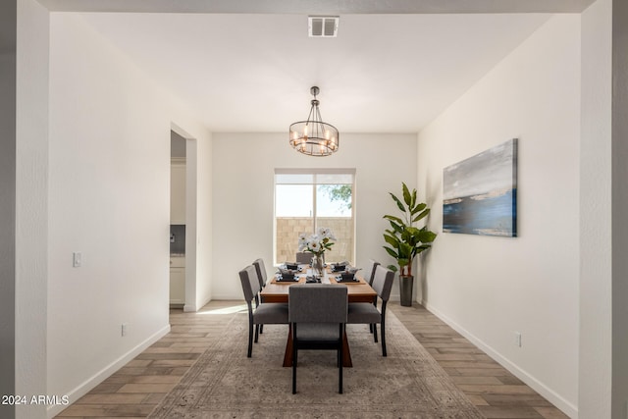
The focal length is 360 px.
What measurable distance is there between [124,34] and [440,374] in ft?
12.7

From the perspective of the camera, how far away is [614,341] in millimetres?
1720

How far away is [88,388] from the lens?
2742 mm

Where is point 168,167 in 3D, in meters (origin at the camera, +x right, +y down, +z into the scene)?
(-1.75, -0.51, 4.29)

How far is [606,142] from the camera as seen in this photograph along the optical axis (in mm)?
1742

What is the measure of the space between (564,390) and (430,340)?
5.10 ft

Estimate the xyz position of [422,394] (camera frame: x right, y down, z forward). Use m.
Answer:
(0.82, 1.40, 2.69)

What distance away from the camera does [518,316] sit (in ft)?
9.96

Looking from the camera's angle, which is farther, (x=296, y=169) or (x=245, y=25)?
(x=296, y=169)

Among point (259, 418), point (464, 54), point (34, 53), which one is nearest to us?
point (34, 53)

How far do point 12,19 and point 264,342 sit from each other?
3287 mm

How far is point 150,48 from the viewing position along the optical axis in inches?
124

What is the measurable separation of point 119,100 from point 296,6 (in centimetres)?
212

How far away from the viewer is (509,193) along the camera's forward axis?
3.11 meters

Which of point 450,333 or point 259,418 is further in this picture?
point 450,333

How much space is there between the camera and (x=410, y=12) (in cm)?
201

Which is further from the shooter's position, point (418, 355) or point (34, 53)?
point (418, 355)

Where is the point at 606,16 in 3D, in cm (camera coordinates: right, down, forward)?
(143, -95, 175)

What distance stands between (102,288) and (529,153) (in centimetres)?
367

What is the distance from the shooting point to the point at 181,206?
5648mm

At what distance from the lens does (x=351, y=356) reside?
11.2 ft

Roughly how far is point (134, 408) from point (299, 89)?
335 centimetres

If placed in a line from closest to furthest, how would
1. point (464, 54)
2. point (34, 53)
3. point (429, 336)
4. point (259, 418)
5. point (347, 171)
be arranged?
point (34, 53) → point (259, 418) → point (464, 54) → point (429, 336) → point (347, 171)
